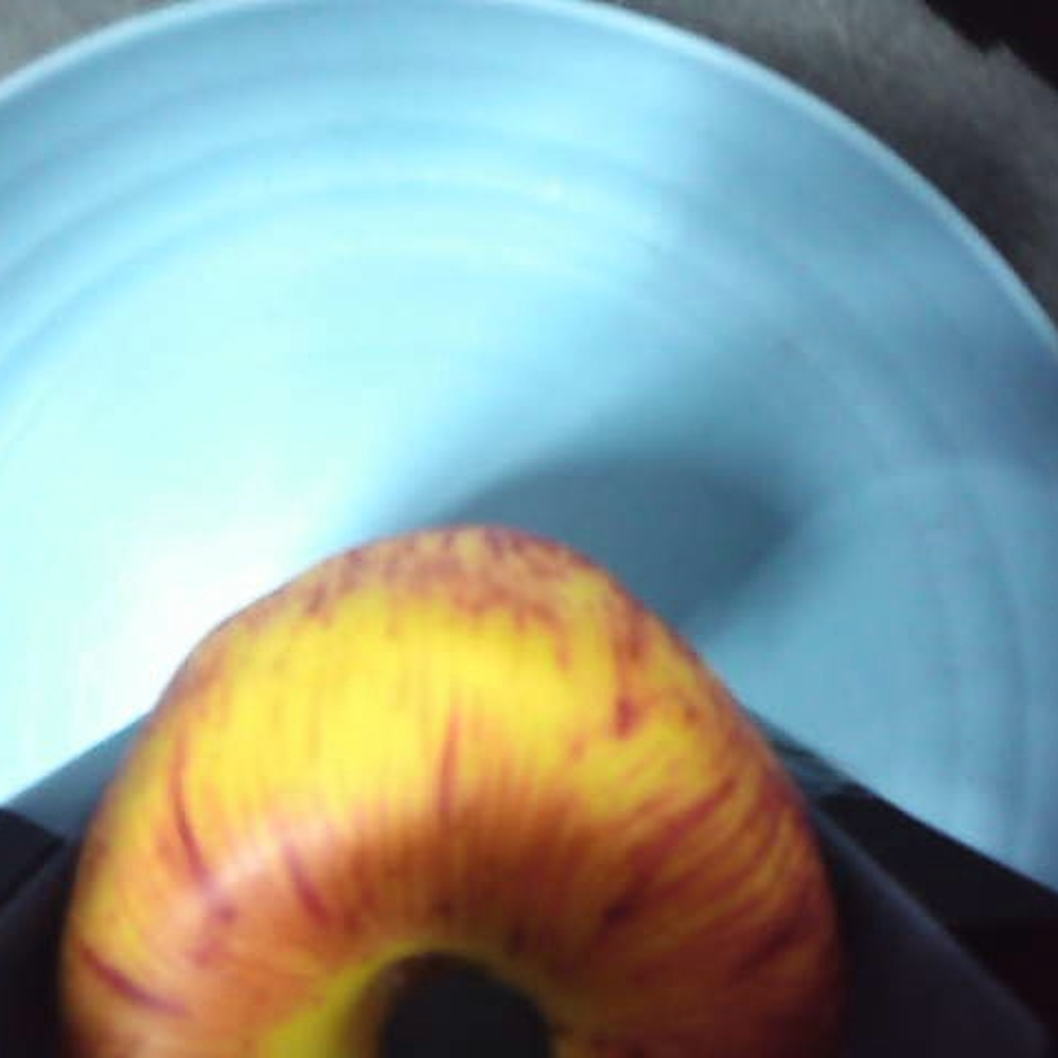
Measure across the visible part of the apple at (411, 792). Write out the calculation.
Real size ≈ 5.7 cm
Endpoints: (109, 792), (796, 792)
Size in the image = 796 − 109 = 687 px
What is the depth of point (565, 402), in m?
0.142
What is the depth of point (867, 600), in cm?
13.9
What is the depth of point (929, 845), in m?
0.093
